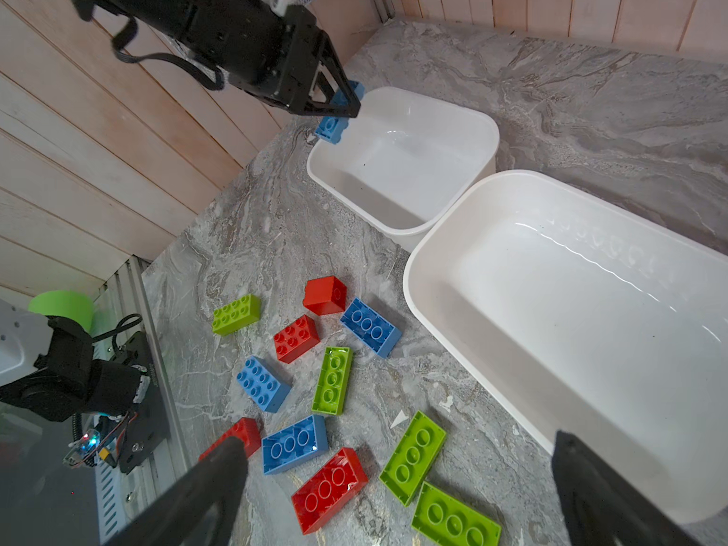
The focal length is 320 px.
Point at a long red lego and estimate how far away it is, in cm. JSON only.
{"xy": [341, 479], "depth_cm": 28.7}
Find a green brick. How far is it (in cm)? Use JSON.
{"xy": [448, 522], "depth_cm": 24.6}
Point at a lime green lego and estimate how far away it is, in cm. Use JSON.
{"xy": [338, 357], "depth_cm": 34.9}
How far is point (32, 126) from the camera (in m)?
0.459
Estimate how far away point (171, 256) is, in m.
0.602
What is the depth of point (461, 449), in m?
0.273
